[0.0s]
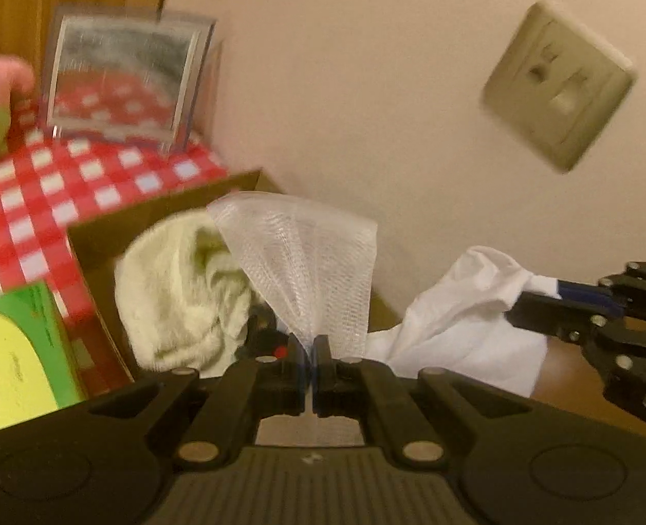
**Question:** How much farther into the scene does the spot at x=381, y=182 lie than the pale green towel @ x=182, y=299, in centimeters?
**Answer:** around 7.6 centimetres

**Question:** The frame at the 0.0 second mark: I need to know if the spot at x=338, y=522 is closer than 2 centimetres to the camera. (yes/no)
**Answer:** no

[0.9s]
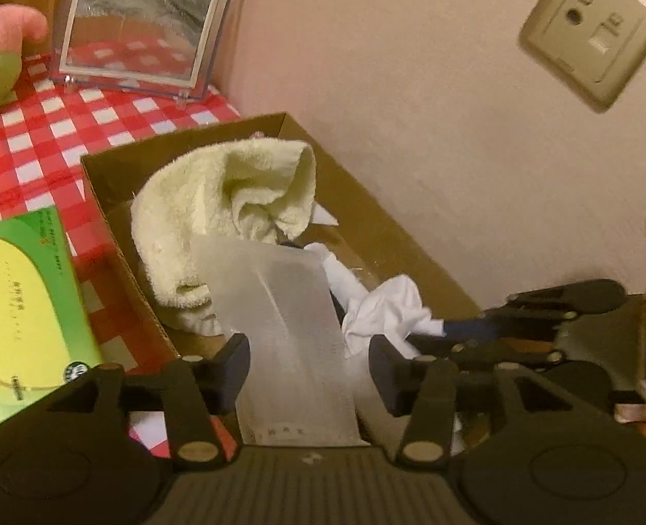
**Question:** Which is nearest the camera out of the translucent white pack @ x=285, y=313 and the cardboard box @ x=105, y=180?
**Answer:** the translucent white pack

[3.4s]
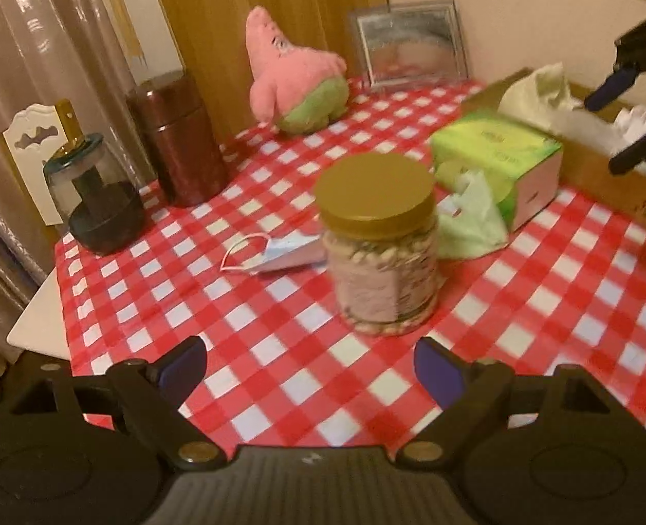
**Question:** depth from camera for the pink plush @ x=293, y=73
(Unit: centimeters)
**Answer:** around 57.4 centimetres

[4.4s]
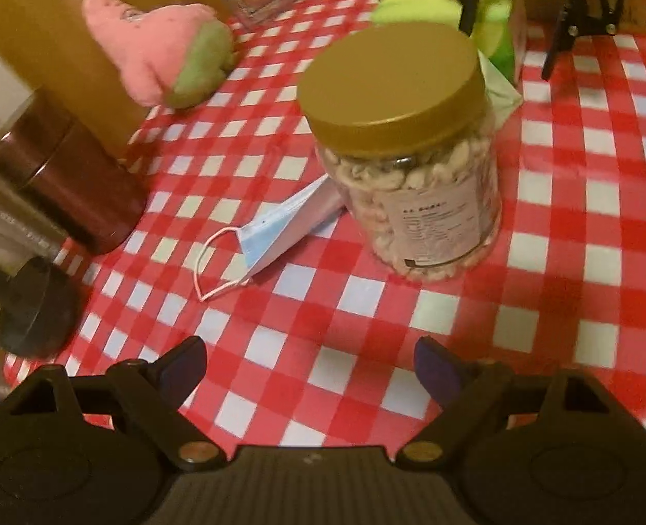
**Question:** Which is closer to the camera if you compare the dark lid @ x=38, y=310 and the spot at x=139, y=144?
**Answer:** the dark lid @ x=38, y=310

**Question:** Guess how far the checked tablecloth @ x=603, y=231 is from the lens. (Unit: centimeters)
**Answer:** around 21.3 centimetres

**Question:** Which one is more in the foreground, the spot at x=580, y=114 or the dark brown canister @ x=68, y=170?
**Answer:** the spot at x=580, y=114

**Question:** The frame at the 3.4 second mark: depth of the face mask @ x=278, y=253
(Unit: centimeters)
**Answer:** around 45.7 centimetres

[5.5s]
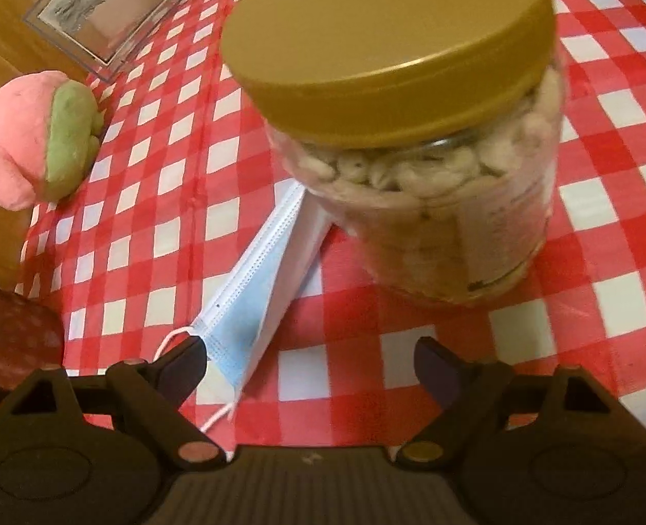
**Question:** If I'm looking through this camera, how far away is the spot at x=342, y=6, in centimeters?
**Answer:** around 7.3 centimetres

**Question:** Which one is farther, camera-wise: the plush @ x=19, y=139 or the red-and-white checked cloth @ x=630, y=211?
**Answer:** the plush

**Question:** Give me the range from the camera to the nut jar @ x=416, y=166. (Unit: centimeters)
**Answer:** around 9.2 centimetres

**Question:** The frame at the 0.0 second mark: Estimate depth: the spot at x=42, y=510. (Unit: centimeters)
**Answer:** around 3.4 centimetres

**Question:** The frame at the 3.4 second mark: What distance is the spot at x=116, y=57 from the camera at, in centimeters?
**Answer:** around 112.1 centimetres

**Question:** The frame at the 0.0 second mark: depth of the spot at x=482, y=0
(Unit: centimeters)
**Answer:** around 21.4 centimetres

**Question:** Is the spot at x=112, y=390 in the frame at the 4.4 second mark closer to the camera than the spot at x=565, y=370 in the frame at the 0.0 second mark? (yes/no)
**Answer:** yes

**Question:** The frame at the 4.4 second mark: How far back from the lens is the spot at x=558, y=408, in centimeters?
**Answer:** around 6.2 centimetres

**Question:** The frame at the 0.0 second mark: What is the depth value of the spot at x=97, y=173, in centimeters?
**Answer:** around 40.0 centimetres

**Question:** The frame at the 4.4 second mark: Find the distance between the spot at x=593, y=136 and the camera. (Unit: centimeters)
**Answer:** around 24.2 centimetres

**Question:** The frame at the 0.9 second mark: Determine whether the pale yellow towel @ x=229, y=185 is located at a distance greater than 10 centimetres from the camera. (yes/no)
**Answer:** yes

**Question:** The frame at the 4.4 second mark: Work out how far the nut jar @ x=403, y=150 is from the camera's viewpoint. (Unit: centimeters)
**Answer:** around 15.7 centimetres

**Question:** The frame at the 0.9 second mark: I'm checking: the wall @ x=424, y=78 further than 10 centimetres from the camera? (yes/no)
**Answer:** yes

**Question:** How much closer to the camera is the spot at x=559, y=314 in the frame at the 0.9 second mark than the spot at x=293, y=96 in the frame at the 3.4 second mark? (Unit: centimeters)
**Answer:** 38.4 centimetres

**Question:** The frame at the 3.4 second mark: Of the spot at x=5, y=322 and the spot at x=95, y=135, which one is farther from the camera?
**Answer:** the spot at x=5, y=322

